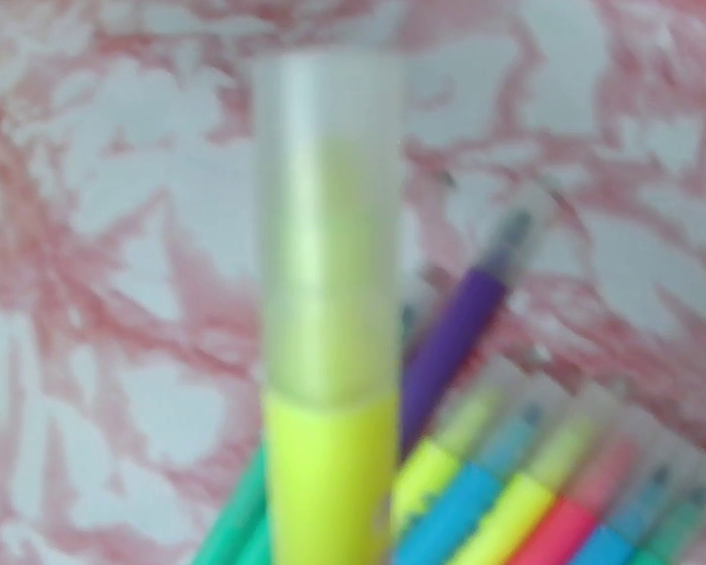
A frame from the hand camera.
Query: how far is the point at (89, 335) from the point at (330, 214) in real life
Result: Straight line: 10.3 inches.
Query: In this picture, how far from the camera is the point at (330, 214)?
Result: Maybe 2.4 inches.
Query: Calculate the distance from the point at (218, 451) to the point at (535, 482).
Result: Roughly 4.8 inches.
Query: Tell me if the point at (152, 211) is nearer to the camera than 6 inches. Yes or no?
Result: no
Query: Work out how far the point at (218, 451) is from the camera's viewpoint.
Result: About 9.8 inches.
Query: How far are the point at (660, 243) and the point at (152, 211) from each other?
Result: Roughly 8.6 inches.
